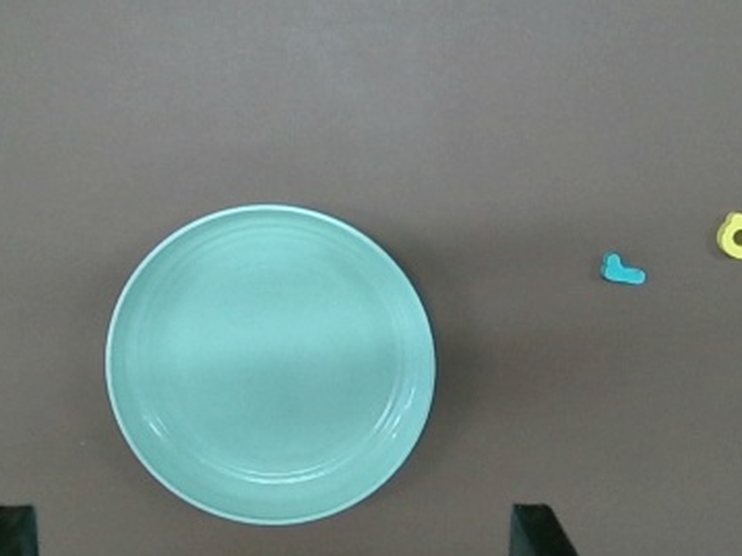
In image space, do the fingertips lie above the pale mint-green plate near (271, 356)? No.
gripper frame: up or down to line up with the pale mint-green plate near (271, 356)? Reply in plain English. It's down in the gripper's frame.
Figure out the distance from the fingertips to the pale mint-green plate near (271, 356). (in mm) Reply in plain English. About 336 mm.
